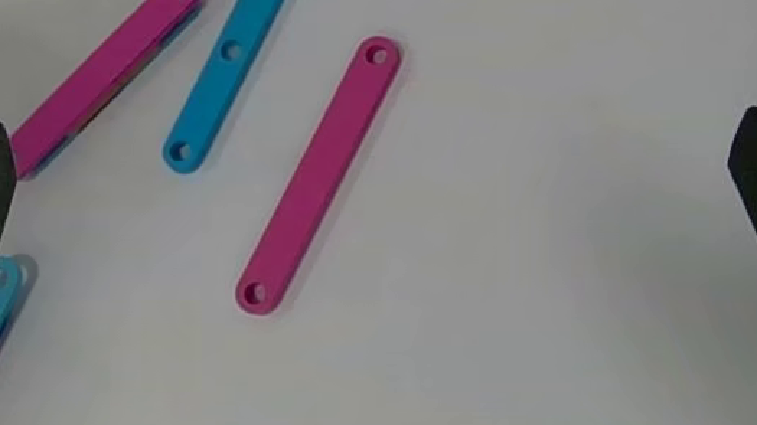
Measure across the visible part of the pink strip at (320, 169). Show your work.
Real span ≈ 13.0 cm
Edge pixels: (249, 311), (387, 39)
Span in the image = √((387 − 249)² + (311 − 39)²) = 305 px
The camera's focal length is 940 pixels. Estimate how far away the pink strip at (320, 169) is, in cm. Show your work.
Depth = focal length × real span ÷ span in the image = 940 × 13.0 ÷ 305 = 40.1 cm
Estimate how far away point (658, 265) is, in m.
0.349
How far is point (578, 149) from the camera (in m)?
0.370
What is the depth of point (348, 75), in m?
0.402
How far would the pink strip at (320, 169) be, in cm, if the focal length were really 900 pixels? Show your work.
Depth = focal length × real span ÷ span in the image = 900 × 13.0 ÷ 305 = 38.4 cm
